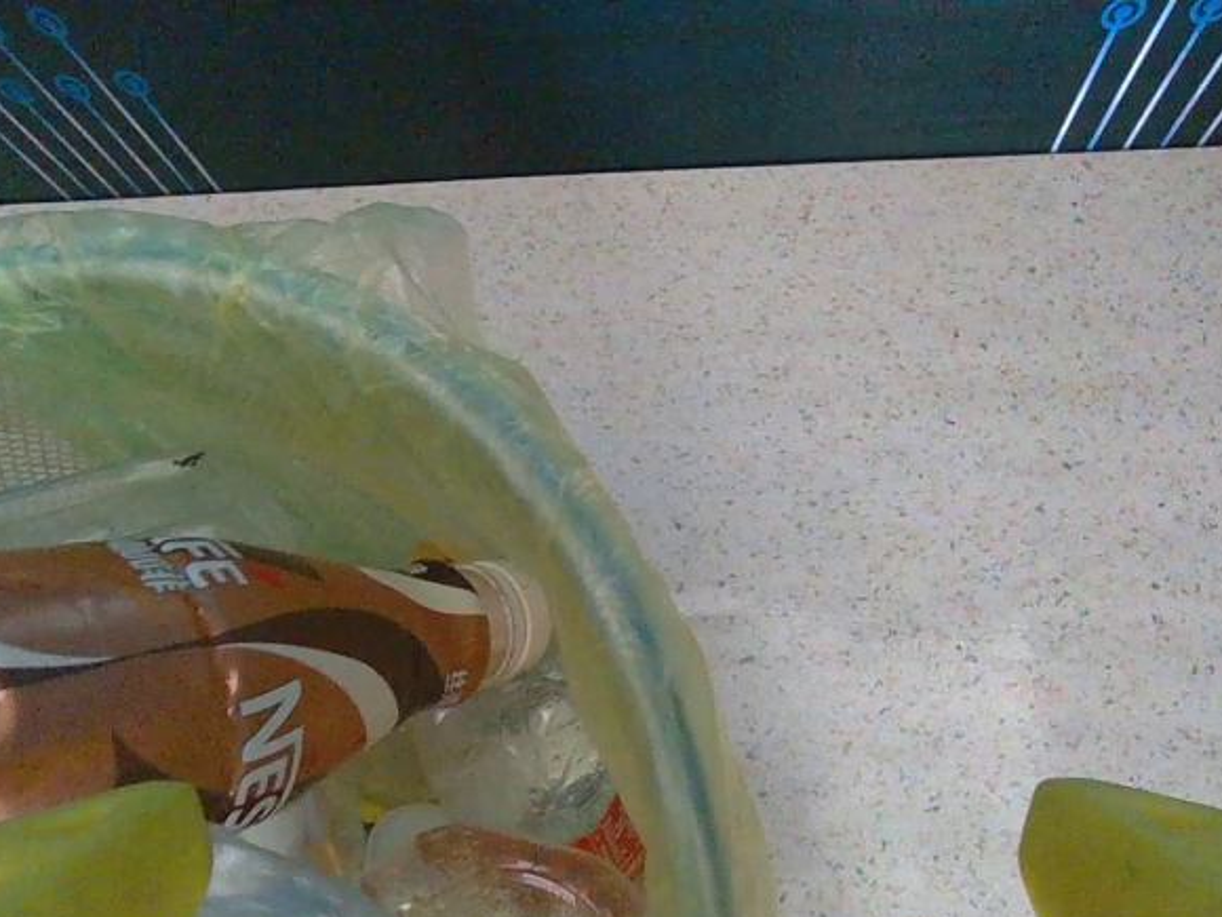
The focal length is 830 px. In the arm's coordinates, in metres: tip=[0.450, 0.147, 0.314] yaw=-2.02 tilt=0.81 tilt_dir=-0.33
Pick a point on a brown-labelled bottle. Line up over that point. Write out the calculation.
Brown-labelled bottle: at (228, 669)
Where the gripper would land: (630, 819)
Error right in the picture ≈ -0.067 m
Error up in the picture ≈ 0.023 m
Picture right, in the arm's axes = (cos(yaw), sin(yaw)) = (cos(-2.02), sin(-2.02)) = (-0.434, -0.901)
Picture up, in the arm's axes = (-sin(yaw), cos(yaw)) = (0.901, -0.434)
Move = error right × picture right + error up × picture up = -0.067 × (-0.434, -0.901) + 0.023 × (0.901, -0.434) = (0.050, 0.050) m
Goal = tip + move = (0.450, 0.147) + (0.050, 0.050) = (0.500, 0.197) m
Distance to move = √(0.050² + 0.050²) = 0.071 m
Lined up before moving (within 0.02 m)? 0.071 ≥ 0.02, so no
